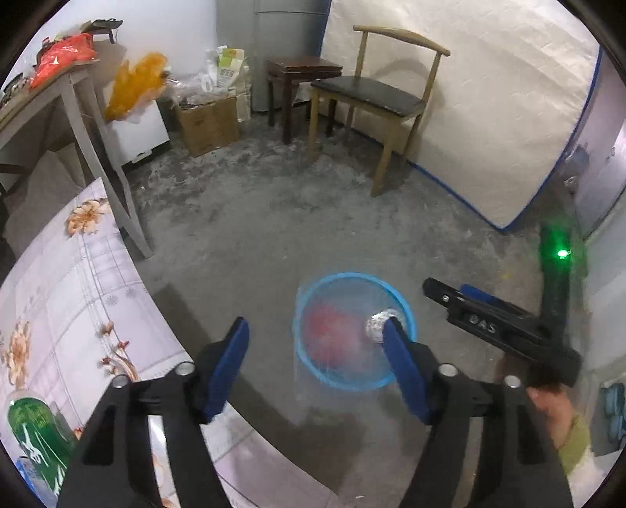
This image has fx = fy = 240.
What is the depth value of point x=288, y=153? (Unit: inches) 45 in.
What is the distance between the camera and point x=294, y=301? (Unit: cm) 73 cm.
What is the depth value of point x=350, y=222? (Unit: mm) 916 mm.
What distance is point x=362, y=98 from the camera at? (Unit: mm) 693 mm.
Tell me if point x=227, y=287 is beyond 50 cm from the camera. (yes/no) Yes.
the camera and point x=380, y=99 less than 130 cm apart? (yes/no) Yes.
